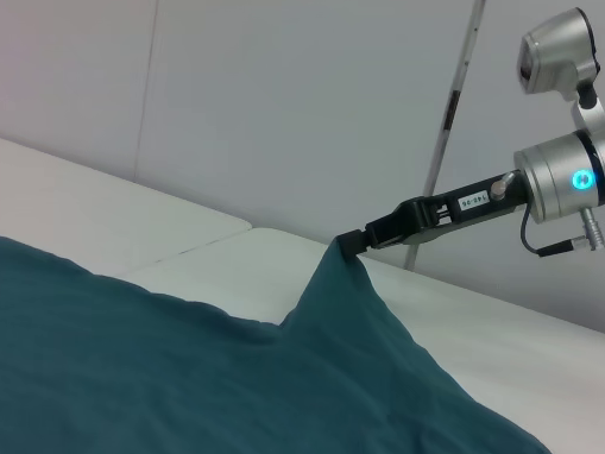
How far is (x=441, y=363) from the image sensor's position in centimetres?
57.8

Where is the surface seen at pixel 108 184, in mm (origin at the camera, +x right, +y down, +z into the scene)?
(-239, -52, 890)

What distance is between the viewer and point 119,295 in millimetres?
563

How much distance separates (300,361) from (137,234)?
0.30 meters

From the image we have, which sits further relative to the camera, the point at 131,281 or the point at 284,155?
the point at 284,155

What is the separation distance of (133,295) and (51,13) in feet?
1.73

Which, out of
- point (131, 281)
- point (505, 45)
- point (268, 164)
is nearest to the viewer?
point (131, 281)

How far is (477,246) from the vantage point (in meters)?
0.78

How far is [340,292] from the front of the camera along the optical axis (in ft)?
1.82

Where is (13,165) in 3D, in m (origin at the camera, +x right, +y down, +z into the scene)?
(-0.354, -0.075, 0.883)

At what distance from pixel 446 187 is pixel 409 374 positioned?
1.076 feet

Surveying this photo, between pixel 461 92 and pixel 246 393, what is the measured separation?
17.20 inches

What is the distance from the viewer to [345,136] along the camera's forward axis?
0.81 meters

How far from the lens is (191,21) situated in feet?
2.82

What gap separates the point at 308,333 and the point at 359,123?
342 millimetres

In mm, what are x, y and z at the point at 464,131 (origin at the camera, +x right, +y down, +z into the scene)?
(167, -99, 765)

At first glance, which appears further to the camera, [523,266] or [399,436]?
[523,266]

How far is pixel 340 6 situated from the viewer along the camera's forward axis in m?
0.79

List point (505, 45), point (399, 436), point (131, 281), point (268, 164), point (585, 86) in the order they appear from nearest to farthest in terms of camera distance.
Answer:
point (399, 436)
point (585, 86)
point (131, 281)
point (505, 45)
point (268, 164)

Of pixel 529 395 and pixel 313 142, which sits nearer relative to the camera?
pixel 529 395

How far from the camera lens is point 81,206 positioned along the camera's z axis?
0.78 meters

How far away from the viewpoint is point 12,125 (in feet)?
3.25

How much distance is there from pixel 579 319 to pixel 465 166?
19.5 cm
